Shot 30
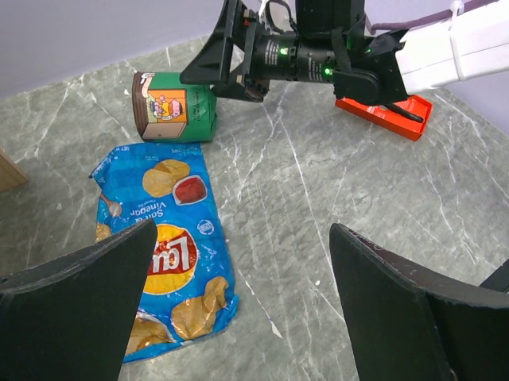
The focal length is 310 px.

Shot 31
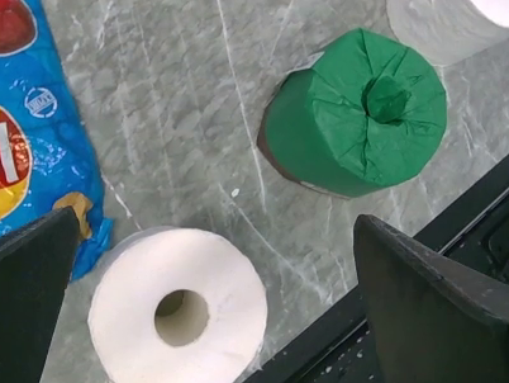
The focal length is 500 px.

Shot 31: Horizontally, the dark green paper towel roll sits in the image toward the right.
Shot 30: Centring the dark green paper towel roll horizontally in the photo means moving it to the right.
